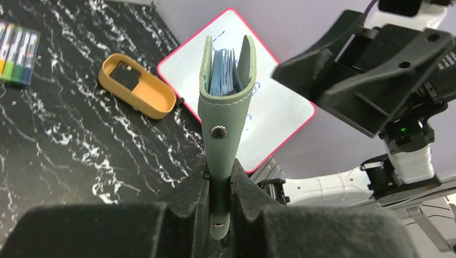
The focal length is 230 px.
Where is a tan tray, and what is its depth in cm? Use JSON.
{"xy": [149, 91], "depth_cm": 63.0}
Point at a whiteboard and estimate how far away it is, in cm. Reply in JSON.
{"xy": [280, 110], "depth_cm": 70.5}
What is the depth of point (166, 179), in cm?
53.8
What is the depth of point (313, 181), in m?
0.549
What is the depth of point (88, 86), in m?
0.521
